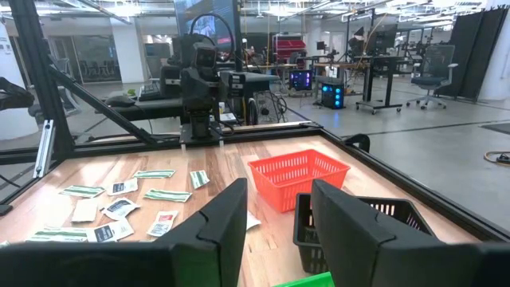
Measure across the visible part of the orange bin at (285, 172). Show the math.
Real span: about 16.5 cm
Opposite edges: (257, 188), (349, 168)
Apparent span = sqrt((349 - 257)^2 + (188 - 168)^2) = 94 px
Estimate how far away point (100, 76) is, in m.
3.66
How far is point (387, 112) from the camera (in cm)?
418.9
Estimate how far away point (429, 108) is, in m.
4.36
